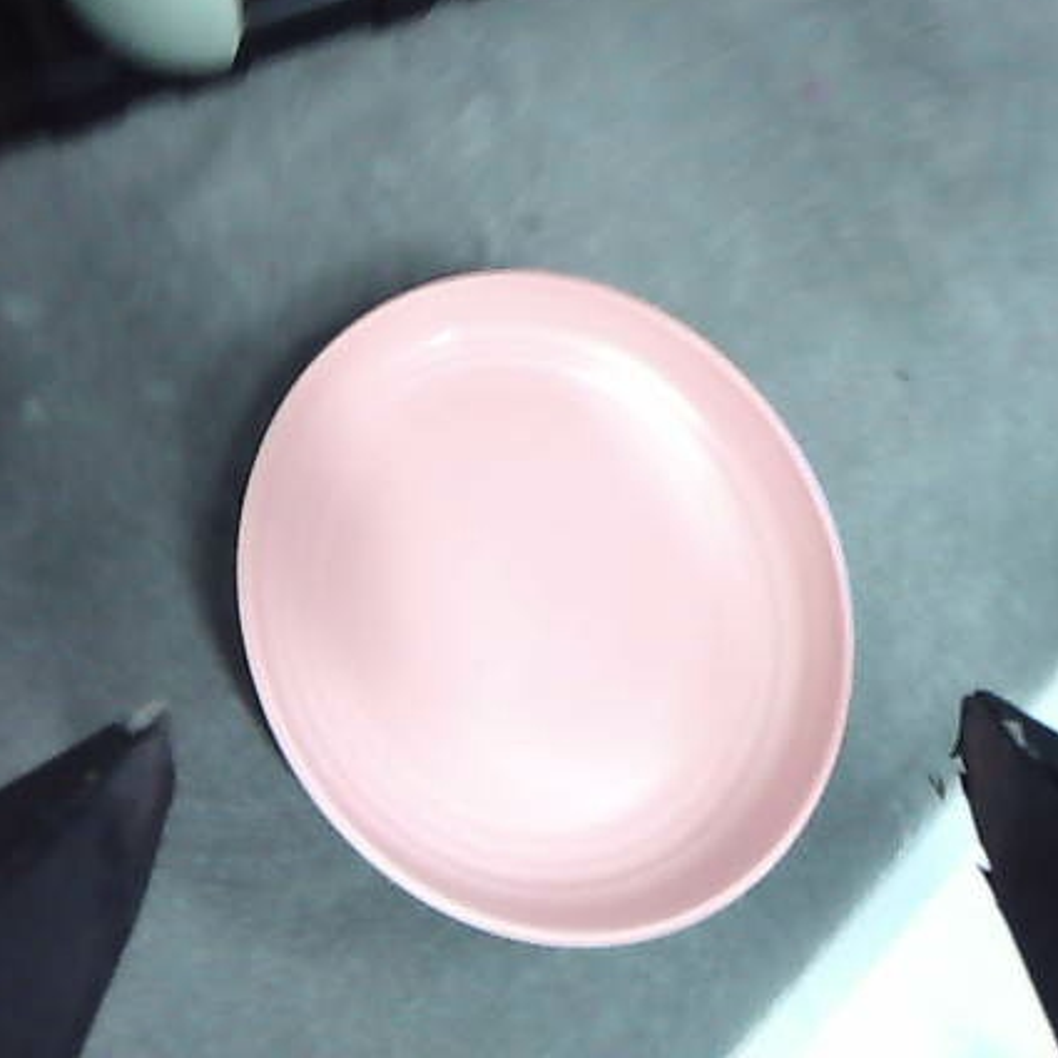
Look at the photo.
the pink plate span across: 200 mm
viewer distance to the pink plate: 362 mm
